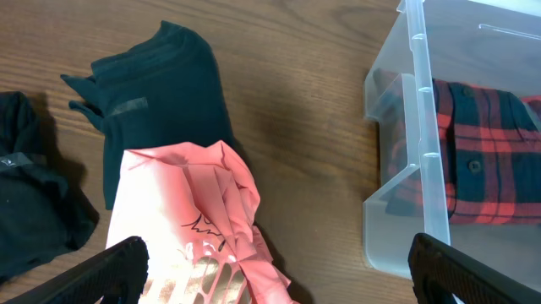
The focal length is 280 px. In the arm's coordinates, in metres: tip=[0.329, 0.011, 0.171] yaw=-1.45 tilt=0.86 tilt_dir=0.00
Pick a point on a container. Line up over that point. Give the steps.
Container: pixel (465, 41)
Going straight down, the gripper lands at: (246, 259)
Gap right in the image ≈ 0.201 m
Gap up in the image ≈ 0.199 m
Image right, in the arm's axes = (cos(yaw), sin(yaw)) = (cos(-1.45), sin(-1.45)) = (0.121, -0.993)
Image up, in the arm's axes = (-sin(yaw), cos(yaw)) = (0.993, 0.121)
Move = gap right · image right + gap up · image up = 0.201 · (0.121, -0.993) + 0.199 · (0.993, 0.121) = (0.222, -0.176) m
Target = tip + move = (0.329, 0.011) + (0.222, -0.176) = (0.551, -0.165) m
Distance to move = √(0.222² + (-0.176)²) = 0.283 m
Lined up to begin with (within 0.02 m)? 0.283 ≥ 0.02, so no
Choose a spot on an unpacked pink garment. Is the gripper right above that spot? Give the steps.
Unpacked pink garment: pixel (187, 203)
Going straight down, the gripper lands at: (246, 259)
Gap right in the image ≈ -0.048 m
Gap up in the image ≈ 0.039 m
Image right, in the arm's axes = (cos(yaw), sin(yaw)) = (cos(-1.45), sin(-1.45)) = (0.121, -0.993)
Image up, in the arm's axes = (-sin(yaw), cos(yaw)) = (0.993, 0.121)
Move = gap right · image right + gap up · image up = -0.048 · (0.121, -0.993) + 0.039 · (0.993, 0.121) = (0.033, 0.052) m
Target = tip + move = (0.329, 0.011) + (0.033, 0.052) = (0.362, 0.063) m
Distance to move = √(0.033² + 0.052²) = 0.062 m
Lined up (within 0.02 m)? 0.062 ≥ 0.02, so no
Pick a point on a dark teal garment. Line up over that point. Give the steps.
Dark teal garment: pixel (150, 92)
Going straight down, the gripper lands at: (246, 259)
Gap right in the image ≈ -0.103 m
Gap up in the image ≈ 0.157 m
Image right, in the arm's axes = (cos(yaw), sin(yaw)) = (cos(-1.45), sin(-1.45)) = (0.121, -0.993)
Image up, in the arm's axes = (-sin(yaw), cos(yaw)) = (0.993, 0.121)
Move = gap right · image right + gap up · image up = -0.103 · (0.121, -0.993) + 0.157 · (0.993, 0.121) = (0.143, 0.121) m
Target = tip + move = (0.329, 0.011) + (0.143, 0.121) = (0.472, 0.132) m
Distance to move = √(0.143² + 0.121²) = 0.187 m
Lined up to begin with (within 0.02 m)? 0.187 ≥ 0.02, so no
